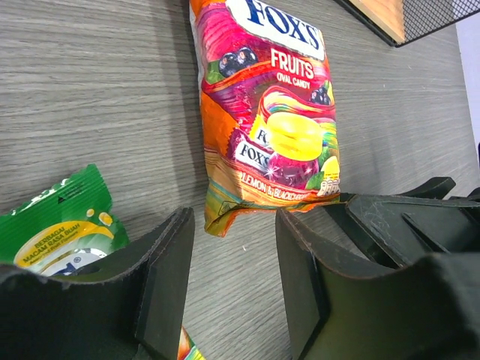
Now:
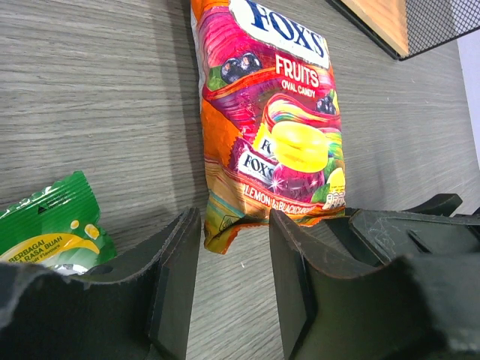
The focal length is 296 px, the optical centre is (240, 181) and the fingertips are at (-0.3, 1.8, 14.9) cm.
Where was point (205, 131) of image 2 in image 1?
[204, 122]
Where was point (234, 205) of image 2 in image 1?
[232, 192]
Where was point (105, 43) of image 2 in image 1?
[109, 43]
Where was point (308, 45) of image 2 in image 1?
[303, 38]
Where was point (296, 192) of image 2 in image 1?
[291, 179]
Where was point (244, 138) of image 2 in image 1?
[240, 128]
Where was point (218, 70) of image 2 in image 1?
[216, 64]
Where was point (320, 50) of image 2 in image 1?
[315, 42]
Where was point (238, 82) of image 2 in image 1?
[235, 75]
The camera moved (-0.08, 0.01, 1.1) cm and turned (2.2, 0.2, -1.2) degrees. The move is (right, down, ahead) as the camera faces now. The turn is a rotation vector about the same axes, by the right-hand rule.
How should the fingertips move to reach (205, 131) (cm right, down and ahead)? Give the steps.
Match in image 1: (204, 122)
Lens distortion: small
Corrected for the turn = (204, 122) rotated by (-2.2, -0.2, 1.2) degrees = (204, 133)
Parallax in y = 133 - 131 = 2 px, too small to triangulate
Depth: about 15.4 cm
Right of the camera = (x - centre x) * depth / focal length = (205 - 240) * 15.4 / 296 = -1.8 cm
Down from the camera = (y - centre y) * depth / focal length = (131 - 181) * 15.4 / 296 = -2.6 cm
From the fingertips = (right, down, depth) - fingertips = (-1.8, -2.6, 15.4) - (-0.3, 1.8, 14.9) = (-1.5, -4.4, 0.5) cm
Between the fingers? no
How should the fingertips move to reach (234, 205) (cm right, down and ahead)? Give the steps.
Match in image 1: (232, 192)
Lens distortion: small
Corrected for the turn = (232, 192) rotated by (-2.2, -0.2, 1.2) degrees = (231, 203)
Parallax in x = 231 - 234 = -3 px, too small to triangulate
Depth: about 14.3 cm
Right of the camera = (x - centre x) * depth / focal length = (234 - 240) * 14.3 / 296 = -0.3 cm
Down from the camera = (y - centre y) * depth / focal length = (205 - 181) * 14.3 / 296 = 1.2 cm
From the fingertips = (right, down, depth) - fingertips = (-0.3, 1.2, 14.3) - (-0.3, 1.8, 14.9) = (0.0, -0.6, -0.6) cm
Between the fingers? yes
